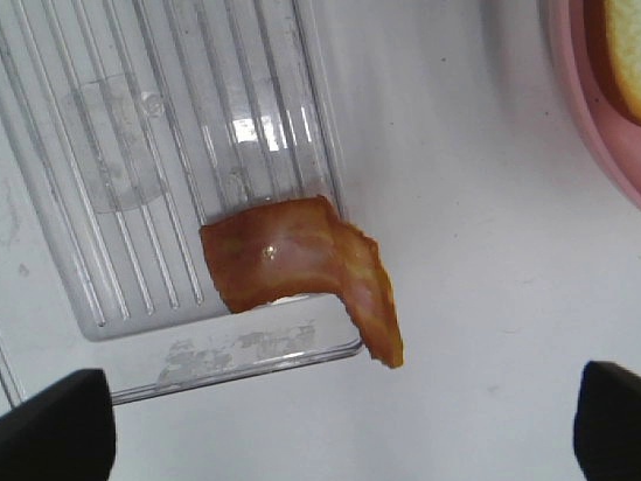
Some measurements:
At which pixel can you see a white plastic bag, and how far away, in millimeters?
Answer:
I'd need a view that shows the white plastic bag, and this one doesn't.
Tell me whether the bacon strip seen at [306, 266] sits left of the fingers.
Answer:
yes
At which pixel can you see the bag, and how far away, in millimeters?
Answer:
I can't tell, because I don't see any bag.
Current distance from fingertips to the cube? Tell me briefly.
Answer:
This image doesn't seem to have a cube in it.
